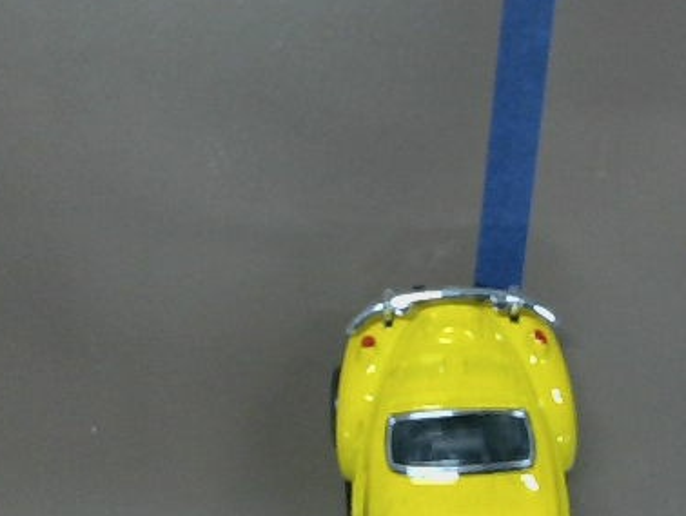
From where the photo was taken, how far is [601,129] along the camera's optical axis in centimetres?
16.7

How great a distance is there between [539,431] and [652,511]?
0.166 ft

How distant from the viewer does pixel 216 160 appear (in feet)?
0.57

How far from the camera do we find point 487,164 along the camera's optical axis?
17.0 cm

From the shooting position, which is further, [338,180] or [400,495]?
[338,180]

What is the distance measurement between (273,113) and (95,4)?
0.04 m

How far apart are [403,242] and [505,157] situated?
27mm

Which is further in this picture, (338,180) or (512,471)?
(338,180)

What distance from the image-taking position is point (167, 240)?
17.8 cm

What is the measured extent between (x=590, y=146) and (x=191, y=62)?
8.2 centimetres

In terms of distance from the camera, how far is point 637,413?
0.18 m

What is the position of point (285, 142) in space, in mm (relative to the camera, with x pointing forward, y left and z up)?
(173, 11, 23)

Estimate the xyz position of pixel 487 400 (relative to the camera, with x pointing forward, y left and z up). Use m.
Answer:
(0.149, -0.026, -0.025)

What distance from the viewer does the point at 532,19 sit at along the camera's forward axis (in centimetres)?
16.4

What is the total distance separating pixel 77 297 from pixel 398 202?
7.0cm

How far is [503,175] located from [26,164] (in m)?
0.10

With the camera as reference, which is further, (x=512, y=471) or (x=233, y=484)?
(x=233, y=484)

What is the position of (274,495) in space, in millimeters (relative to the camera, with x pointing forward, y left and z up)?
(186, 15, -52)

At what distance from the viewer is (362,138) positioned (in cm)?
17.1

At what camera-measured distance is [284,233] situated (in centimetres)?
17.6

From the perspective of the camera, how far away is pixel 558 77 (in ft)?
0.54
